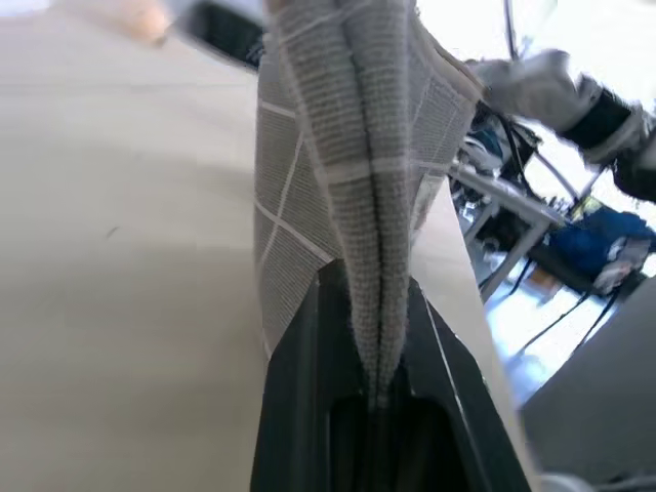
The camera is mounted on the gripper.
1. Find the distance between the spot at pixel column 523, row 104 and the camera. (Unit: cm)
36.5 cm.
2. What's the camera's distance to the spot at pixel column 323, row 275, in cm?
7.7 cm.
3. Can you tell how far the spot at pixel column 434, row 321 is from the camera, in cm?
6.8 cm.
4. Let me know the depth of the spot at pixel column 589, row 103. (Unit: cm)
34.7 cm.
5. depth of the spot at pixel column 529, row 73 relative to the spot at pixel column 274, row 239, how much more
(Unit: cm)
22.6 cm.
6. What is the depth value of the spot at pixel column 380, row 83, in cm?
6.2 cm.
